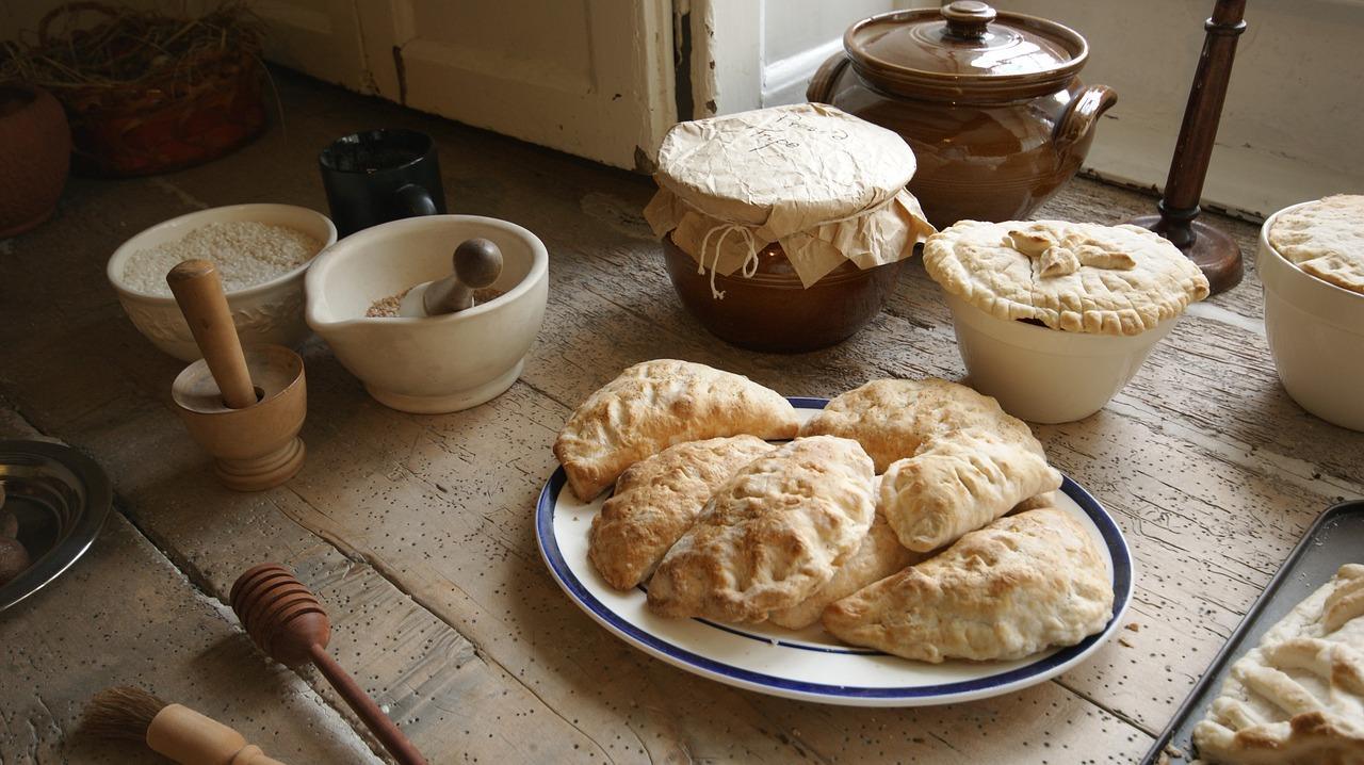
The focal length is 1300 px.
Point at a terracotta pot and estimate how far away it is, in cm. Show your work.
Pixel: (780, 302)
Opposite edges: (677, 291), (885, 305)
Size in pixels = √((885 - 677)² + (305 - 291)²) = 208 px
Actual size ≈ 15.7 cm
Depth = focal length × actual size / size in pixels = 1300 × 15.7 / 208 = 98.1 cm
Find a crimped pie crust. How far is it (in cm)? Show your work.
Pixel: (1066, 273)
Opposite edges: (924, 257), (1207, 289)
Size in pixels = √((1207 - 924)² + (289 - 257)²) = 285 px
Actual size ≈ 19.2 cm
Depth = focal length × actual size / size in pixels = 1300 × 19.2 / 285 = 87.6 cm
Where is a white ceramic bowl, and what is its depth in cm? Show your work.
Pixel: (429, 341)
Opposite edges: (310, 306), (541, 316)
Size in pixels = √((541 - 310)² + (316 - 306)²) = 231 px
Actual size ≈ 16.9 cm
Depth = focal length × actual size / size in pixels = 1300 × 16.9 / 231 = 95.1 cm
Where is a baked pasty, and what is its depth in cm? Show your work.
Pixel: (987, 596)
Opposite edges: (828, 629), (1106, 569)
Size in pixels = √((1106 - 828)² + (629 - 569)²) = 284 px
Actual size ≈ 15.7 cm
Depth = focal length × actual size / size in pixels = 1300 × 15.7 / 284 = 71.9 cm
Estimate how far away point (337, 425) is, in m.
0.97
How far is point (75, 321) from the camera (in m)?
1.12
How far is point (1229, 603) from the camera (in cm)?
79.1
